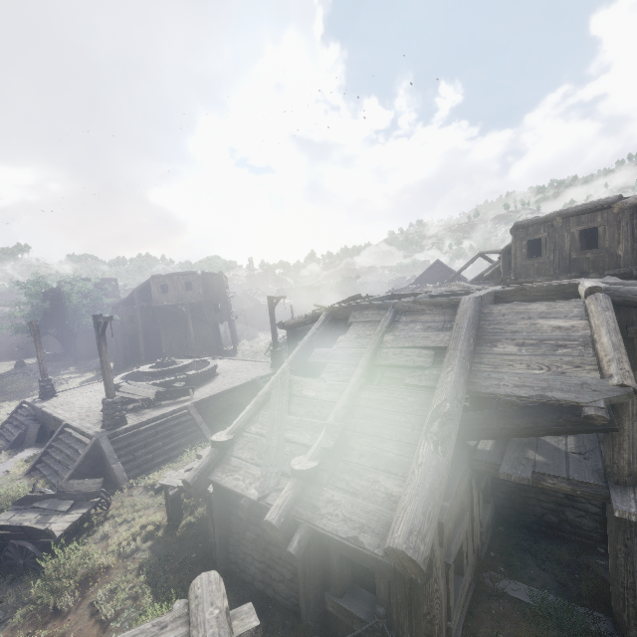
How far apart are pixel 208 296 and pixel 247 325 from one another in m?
19.7

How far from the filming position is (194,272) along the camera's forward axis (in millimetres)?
33250

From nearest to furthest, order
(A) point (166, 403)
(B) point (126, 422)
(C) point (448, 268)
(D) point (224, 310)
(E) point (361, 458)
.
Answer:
(E) point (361, 458), (B) point (126, 422), (A) point (166, 403), (D) point (224, 310), (C) point (448, 268)

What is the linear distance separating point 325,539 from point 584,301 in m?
7.33

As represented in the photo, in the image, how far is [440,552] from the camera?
16.3 feet

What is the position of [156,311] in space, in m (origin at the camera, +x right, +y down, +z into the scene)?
(-16.73, -0.77, 32.94)

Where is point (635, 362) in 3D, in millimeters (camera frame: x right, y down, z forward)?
(6547, 915, 6578)

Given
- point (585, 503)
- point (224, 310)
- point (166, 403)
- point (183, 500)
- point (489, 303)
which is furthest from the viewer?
point (224, 310)

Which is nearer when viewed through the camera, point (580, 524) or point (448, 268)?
point (580, 524)

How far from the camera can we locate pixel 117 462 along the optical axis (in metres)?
12.0

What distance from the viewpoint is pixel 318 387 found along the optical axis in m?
7.89

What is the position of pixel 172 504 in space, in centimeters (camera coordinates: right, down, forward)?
(-420, 535, 917)

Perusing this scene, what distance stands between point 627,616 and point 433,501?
433 cm

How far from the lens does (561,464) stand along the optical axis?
593 centimetres

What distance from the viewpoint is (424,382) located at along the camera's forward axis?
659cm

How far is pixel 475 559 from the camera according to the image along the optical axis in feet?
22.4

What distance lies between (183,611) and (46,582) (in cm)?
714

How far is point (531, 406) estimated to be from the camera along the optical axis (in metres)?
5.81

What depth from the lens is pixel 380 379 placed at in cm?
729

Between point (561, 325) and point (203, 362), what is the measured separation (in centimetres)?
2111

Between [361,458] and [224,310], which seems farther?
[224,310]

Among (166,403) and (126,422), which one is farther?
(166,403)

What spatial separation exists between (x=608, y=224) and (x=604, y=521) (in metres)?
11.9
